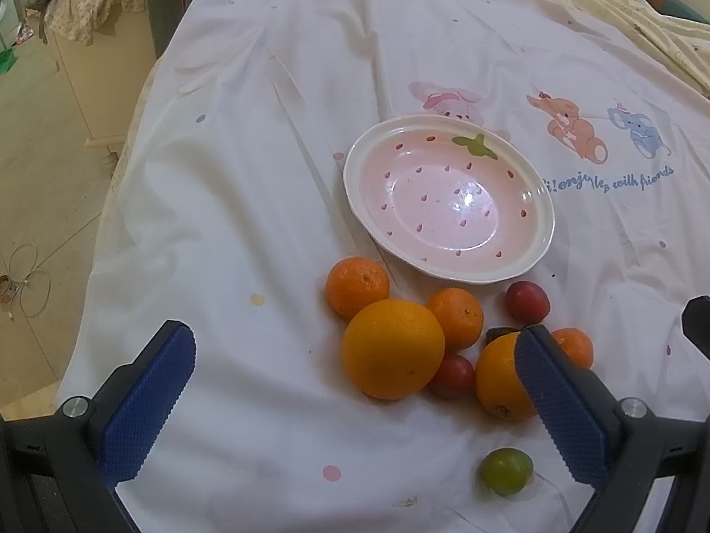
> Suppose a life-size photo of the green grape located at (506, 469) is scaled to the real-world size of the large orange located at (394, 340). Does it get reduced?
no
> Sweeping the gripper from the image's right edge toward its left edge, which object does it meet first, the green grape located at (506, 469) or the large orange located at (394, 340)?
the green grape
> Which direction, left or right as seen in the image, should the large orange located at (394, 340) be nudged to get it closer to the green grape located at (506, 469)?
right
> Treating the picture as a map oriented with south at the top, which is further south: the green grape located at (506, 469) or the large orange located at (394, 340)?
the large orange
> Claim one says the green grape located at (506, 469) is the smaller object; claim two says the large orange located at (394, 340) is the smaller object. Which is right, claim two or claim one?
claim one
